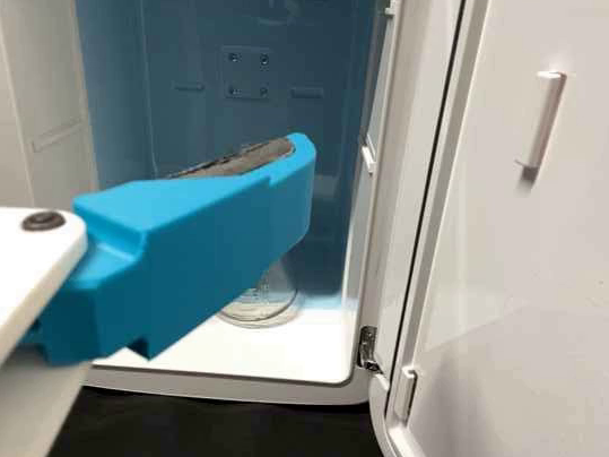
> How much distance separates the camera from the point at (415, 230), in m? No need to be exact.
approx. 0.27 meters
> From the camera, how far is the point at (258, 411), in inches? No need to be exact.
approx. 14 inches
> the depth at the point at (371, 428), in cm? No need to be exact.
approx. 36 centimeters
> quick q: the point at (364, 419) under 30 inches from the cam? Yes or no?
yes
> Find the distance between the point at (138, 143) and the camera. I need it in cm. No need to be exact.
approx. 46 centimeters
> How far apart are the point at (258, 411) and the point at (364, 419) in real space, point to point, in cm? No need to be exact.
approx. 8 centimeters
